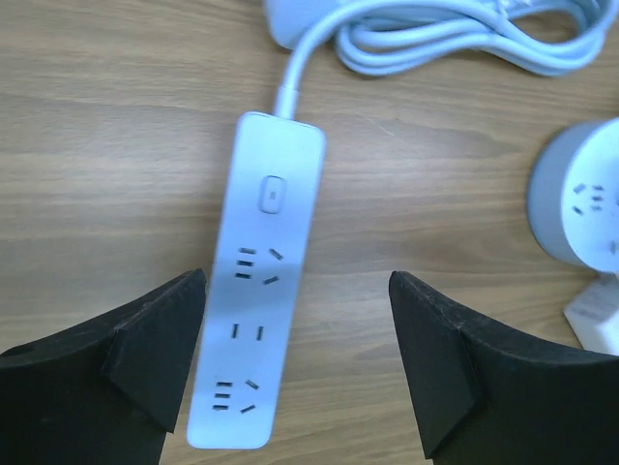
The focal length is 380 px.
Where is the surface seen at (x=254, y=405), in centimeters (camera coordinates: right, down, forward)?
(-3.0, 8.8, 19.8)

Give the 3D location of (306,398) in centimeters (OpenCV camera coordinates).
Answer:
(-0.4, 10.0, 23.5)

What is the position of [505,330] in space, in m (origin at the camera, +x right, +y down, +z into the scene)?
(0.045, 0.021, 0.087)

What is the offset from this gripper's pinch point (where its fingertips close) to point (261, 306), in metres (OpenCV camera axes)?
(-0.020, 0.019, 0.044)

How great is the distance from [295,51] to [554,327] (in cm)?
26.2

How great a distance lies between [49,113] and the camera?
18.5 centimetres

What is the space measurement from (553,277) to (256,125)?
0.236m

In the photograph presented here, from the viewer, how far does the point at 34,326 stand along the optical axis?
19.4 cm

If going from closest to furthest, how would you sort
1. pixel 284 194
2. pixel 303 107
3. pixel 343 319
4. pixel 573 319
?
1. pixel 284 194
2. pixel 303 107
3. pixel 343 319
4. pixel 573 319

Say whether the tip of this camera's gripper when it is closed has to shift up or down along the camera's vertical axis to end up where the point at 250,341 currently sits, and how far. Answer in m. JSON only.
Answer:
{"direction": "down", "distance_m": 0.037}

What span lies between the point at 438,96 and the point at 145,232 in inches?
7.52

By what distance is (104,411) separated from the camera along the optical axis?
0.079m

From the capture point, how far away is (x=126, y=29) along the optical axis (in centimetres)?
18.9

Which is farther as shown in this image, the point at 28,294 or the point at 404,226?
the point at 404,226

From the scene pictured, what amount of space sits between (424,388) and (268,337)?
0.343ft

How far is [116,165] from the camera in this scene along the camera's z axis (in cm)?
19.5

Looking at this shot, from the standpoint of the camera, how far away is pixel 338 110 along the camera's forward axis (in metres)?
0.220

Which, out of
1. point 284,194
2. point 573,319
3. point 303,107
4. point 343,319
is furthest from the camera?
point 573,319

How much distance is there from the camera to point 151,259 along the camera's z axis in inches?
8.04

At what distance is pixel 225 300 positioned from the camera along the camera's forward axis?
18.9cm

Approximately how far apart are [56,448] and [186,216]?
5.85 inches

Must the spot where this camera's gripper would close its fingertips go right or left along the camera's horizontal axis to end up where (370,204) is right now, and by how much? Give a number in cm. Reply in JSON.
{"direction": "right", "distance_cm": 4.2}

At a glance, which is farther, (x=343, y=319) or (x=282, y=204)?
(x=343, y=319)

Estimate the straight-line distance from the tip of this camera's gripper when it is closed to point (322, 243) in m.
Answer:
0.079

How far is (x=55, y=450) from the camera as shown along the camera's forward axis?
68 mm

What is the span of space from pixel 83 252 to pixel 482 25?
24.7cm
